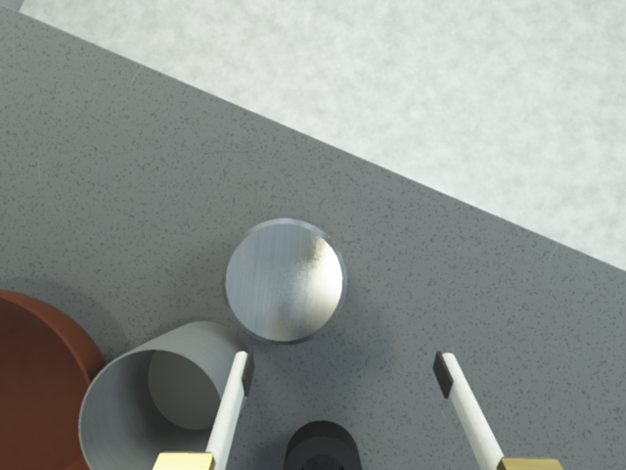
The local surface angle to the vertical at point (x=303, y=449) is 90°.
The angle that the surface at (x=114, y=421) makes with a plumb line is 1°.
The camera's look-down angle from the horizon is 86°.
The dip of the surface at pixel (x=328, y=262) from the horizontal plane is 0°.
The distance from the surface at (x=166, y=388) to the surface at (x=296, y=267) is 14 centimeters.
